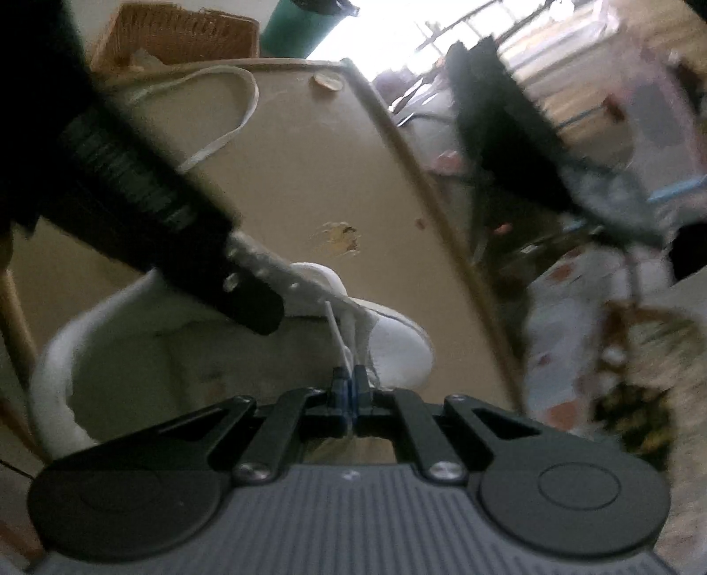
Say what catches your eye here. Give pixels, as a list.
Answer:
- lace (338, 336)

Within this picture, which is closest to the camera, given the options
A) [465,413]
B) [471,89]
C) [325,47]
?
[465,413]

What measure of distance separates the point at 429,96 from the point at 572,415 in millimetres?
1529

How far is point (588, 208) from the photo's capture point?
2.297ft

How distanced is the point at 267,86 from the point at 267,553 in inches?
12.40

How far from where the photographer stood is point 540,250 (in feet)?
3.794

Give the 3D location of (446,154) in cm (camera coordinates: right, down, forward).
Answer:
(37.7, -56.4, 117.9)

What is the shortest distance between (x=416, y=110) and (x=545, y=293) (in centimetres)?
91.7

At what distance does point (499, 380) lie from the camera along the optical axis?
346 mm

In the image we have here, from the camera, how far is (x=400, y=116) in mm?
1173

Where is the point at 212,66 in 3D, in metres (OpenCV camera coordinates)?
(-0.119, -0.199, 0.214)

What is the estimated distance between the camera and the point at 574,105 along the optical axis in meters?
1.792

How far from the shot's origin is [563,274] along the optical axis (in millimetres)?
989

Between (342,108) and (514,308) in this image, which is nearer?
(342,108)

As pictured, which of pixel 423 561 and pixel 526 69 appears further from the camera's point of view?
pixel 526 69

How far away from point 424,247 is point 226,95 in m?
0.230

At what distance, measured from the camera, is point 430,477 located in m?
0.055

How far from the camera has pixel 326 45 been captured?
104.7cm
